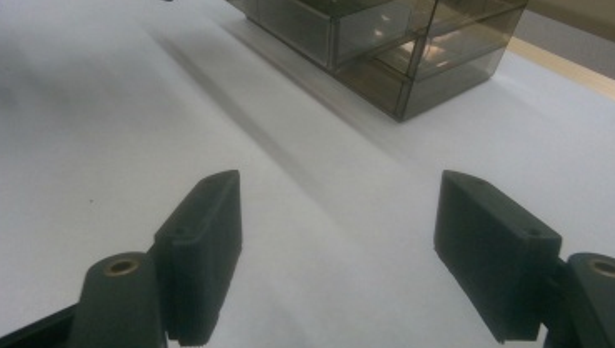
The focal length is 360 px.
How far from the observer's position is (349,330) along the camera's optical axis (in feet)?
0.556

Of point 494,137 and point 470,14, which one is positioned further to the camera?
point 494,137

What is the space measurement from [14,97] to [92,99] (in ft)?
0.188

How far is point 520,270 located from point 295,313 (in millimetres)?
123

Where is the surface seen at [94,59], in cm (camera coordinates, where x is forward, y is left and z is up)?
(32.4, 19.2, 10.4)

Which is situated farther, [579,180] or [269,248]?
[579,180]

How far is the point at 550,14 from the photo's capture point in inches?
86.72

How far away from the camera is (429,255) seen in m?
0.201

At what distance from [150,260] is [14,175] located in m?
0.220

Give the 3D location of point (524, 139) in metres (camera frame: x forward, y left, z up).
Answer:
(0.280, -0.169, 0.027)

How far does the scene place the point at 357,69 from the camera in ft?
0.971

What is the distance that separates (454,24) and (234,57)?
7.64 inches

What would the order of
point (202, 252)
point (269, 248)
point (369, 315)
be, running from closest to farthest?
point (202, 252) < point (369, 315) < point (269, 248)

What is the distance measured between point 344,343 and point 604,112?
313 millimetres

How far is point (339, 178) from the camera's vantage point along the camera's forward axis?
238 millimetres

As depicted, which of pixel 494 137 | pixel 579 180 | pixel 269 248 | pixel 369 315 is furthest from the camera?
pixel 494 137

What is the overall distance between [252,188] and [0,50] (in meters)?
0.284

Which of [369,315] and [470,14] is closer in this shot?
[369,315]

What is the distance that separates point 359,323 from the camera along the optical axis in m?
0.172

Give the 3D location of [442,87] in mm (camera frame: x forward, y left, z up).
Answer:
(290, -109, 70)

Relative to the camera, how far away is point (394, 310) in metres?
0.178

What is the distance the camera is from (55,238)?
0.194 meters

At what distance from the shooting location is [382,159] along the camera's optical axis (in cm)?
25.4
